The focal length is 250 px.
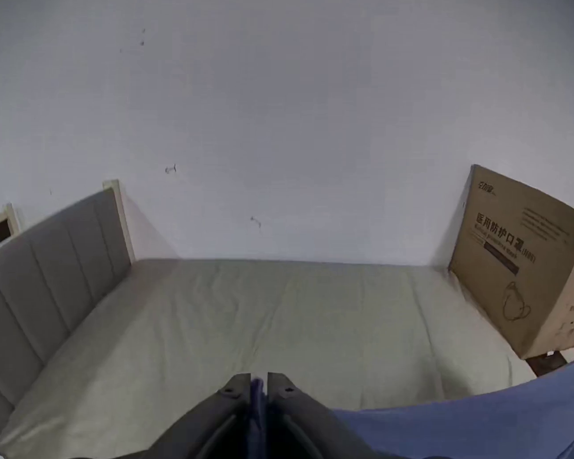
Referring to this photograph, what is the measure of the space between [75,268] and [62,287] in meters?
0.087

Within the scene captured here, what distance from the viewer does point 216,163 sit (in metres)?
0.912

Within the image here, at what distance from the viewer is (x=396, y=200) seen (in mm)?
971

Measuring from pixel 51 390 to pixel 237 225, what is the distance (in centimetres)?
86.3

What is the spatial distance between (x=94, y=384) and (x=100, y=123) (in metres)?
0.983

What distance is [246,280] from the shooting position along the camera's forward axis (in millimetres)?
883

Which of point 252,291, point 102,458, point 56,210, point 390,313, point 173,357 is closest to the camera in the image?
point 102,458

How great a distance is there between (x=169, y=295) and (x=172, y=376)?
0.355m

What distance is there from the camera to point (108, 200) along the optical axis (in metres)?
0.834

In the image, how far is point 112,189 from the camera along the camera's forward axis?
0.870 meters

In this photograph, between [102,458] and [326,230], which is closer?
[102,458]

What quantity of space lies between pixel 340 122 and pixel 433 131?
1.259 ft

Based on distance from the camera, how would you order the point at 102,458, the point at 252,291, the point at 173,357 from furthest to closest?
the point at 252,291 > the point at 173,357 > the point at 102,458

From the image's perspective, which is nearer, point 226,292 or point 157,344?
point 157,344

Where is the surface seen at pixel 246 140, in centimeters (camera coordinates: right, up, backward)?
(-13.8, 32.9, -88.6)

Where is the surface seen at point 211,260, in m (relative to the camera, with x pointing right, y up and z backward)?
(-0.314, -0.128, -1.018)

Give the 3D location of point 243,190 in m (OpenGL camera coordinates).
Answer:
(-0.164, 0.150, -0.952)

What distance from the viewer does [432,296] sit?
835 millimetres

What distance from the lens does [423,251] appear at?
105.1cm

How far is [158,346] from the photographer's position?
559 mm

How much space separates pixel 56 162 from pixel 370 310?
1482 millimetres

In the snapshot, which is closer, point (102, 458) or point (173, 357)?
point (102, 458)

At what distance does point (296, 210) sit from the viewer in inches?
38.78
